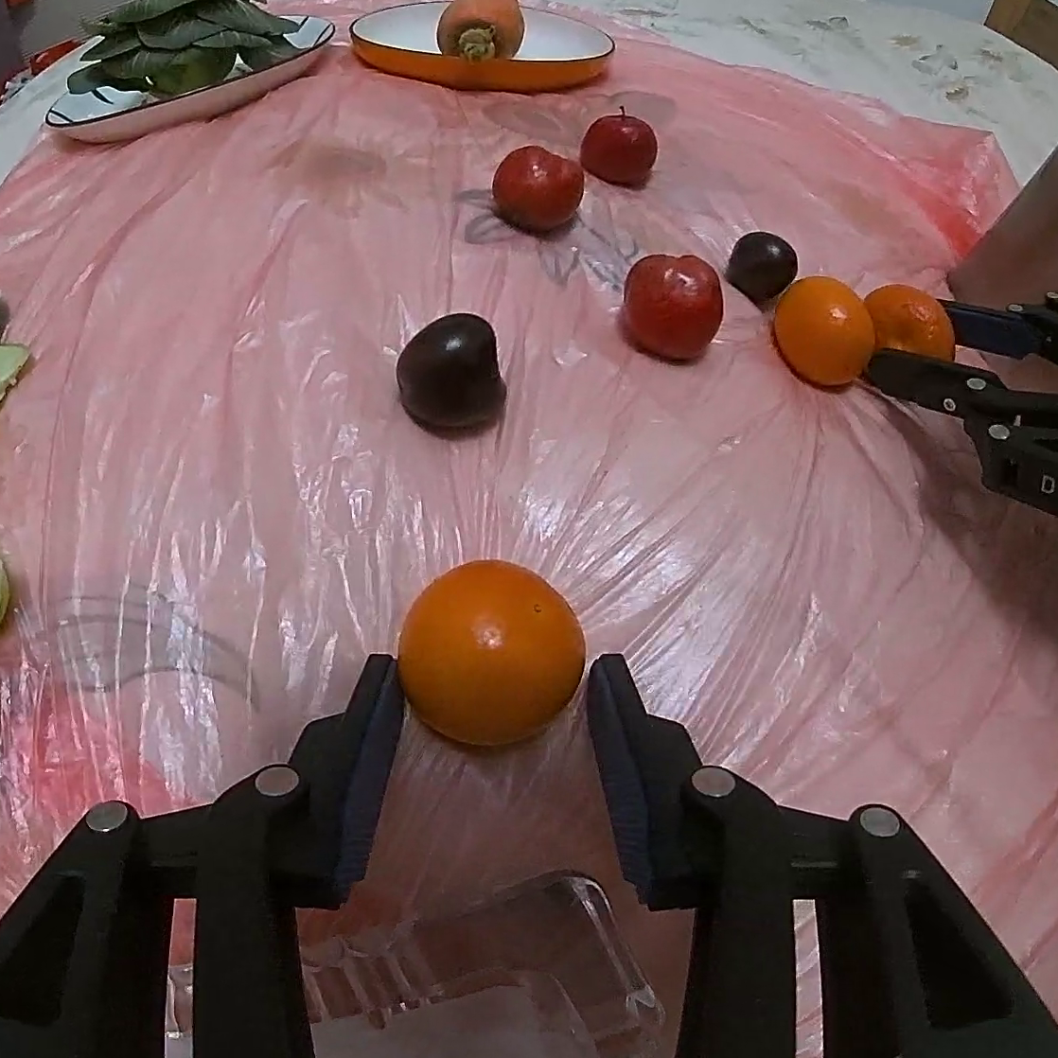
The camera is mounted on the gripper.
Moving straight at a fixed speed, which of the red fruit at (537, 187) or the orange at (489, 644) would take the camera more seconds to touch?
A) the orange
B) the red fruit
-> B
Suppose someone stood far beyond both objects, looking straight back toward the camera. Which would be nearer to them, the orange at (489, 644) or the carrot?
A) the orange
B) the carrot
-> B
